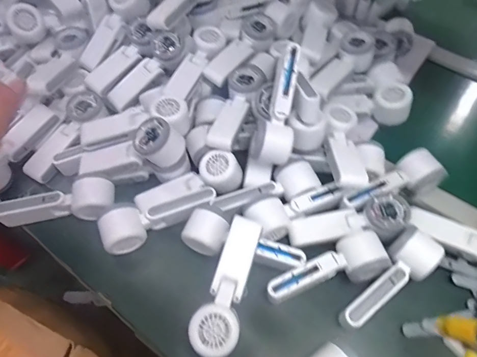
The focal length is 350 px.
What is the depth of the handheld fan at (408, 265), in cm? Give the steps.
Opposite edges: (430, 237), (346, 328)
True size ≈ 16.0 cm
Apparent size = sqrt((430 - 346)^2 + (328 - 237)^2) = 124 px
Depth = focal length * true size / apparent size = 350 * 16.0 / 124 = 45.2 cm
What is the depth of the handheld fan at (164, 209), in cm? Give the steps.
Opposite edges: (102, 243), (202, 182)
True size ≈ 17.2 cm
Apparent size = sqrt((202 - 102)^2 + (243 - 182)^2) = 117 px
Depth = focal length * true size / apparent size = 350 * 17.2 / 117 = 51.5 cm
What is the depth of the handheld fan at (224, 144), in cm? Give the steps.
Opposite edges: (229, 100), (219, 193)
True size ≈ 14.6 cm
Apparent size = sqrt((229 - 219)^2 + (193 - 100)^2) = 94 px
Depth = focal length * true size / apparent size = 350 * 14.6 / 94 = 54.4 cm
